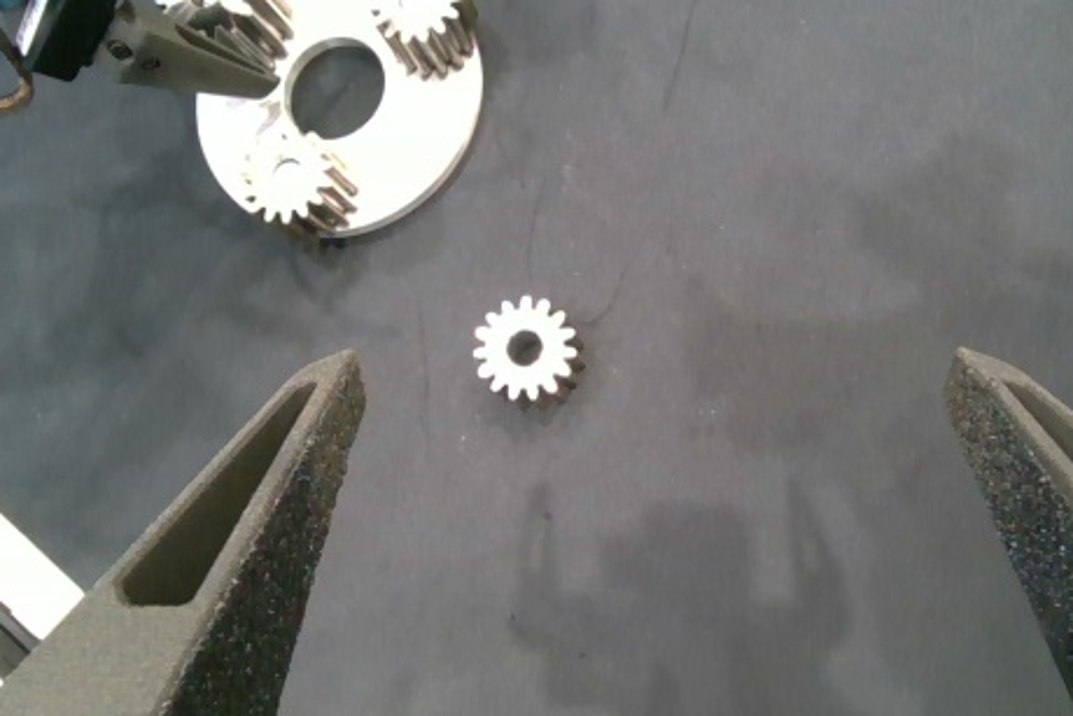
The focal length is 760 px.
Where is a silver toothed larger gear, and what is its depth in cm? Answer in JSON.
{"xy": [530, 341], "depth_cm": 30.7}
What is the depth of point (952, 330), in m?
0.30
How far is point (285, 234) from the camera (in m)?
0.35
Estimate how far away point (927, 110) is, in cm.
31.2
